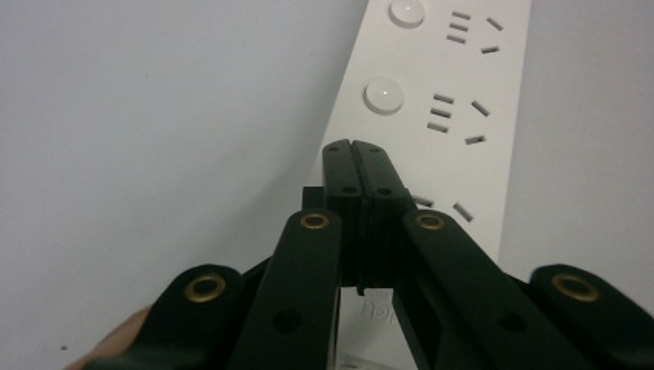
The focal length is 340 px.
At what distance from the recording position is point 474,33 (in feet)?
0.465

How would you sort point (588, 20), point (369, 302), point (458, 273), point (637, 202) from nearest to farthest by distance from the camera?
point (458, 273), point (369, 302), point (637, 202), point (588, 20)

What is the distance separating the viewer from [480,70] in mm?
136

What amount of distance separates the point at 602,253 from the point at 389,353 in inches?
4.61

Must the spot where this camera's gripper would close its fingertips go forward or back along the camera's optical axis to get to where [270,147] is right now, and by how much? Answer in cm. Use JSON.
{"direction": "forward", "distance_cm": 4.1}

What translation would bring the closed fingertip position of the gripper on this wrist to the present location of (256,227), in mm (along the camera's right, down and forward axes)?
(-39, 16, 29)

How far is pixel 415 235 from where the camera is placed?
0.072 metres

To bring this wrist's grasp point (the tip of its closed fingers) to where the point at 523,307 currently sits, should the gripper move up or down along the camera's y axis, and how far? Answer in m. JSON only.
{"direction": "down", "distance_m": 0.018}

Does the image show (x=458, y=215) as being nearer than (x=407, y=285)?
No

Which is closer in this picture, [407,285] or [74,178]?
[407,285]

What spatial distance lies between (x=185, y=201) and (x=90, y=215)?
3.9 centimetres

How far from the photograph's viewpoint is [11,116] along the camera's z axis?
0.152 metres

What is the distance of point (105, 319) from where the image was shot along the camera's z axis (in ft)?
0.414

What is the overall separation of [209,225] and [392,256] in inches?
3.41

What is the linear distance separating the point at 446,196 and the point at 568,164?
85 millimetres

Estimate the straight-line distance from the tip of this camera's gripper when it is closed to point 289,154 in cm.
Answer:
5.1

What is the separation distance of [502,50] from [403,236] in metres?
0.109

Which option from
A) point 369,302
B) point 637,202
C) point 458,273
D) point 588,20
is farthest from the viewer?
point 588,20

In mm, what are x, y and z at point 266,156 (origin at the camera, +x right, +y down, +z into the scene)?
(-27, -13, 151)

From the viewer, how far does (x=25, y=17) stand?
6.68 inches

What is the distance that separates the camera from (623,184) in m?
0.155

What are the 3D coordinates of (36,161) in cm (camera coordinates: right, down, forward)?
(-12.8, -1.1, 14.6)

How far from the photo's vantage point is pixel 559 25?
0.605 ft

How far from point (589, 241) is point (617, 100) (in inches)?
3.13

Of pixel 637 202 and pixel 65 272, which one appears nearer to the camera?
pixel 65 272

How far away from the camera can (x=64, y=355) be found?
122 millimetres

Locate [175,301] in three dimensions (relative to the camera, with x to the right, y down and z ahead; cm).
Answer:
(-2.6, 2.0, 5.7)
